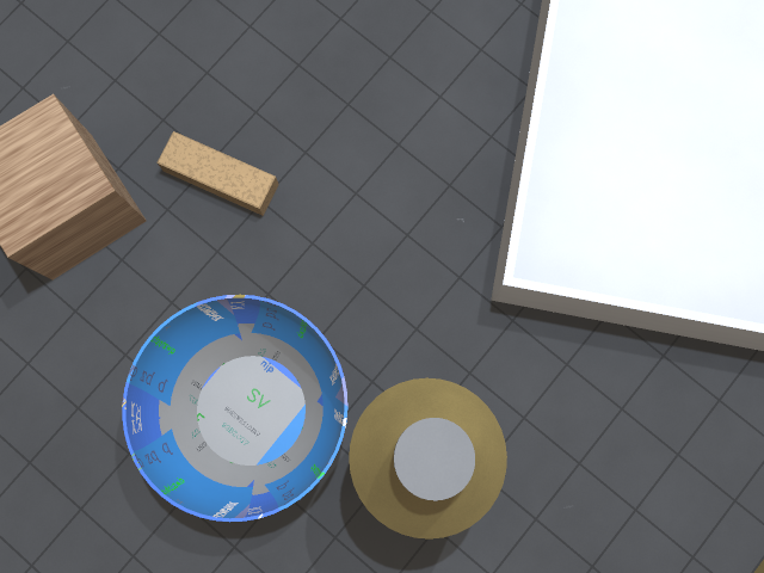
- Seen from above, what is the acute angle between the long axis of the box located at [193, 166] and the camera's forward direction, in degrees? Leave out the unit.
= 66
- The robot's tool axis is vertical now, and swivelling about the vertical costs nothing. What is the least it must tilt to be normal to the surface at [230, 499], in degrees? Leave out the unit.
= 66
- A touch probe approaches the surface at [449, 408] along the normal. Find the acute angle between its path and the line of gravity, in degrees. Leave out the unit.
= 57
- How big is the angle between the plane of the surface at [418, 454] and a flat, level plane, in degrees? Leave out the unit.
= 0
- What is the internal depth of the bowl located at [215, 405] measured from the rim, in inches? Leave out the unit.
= 2
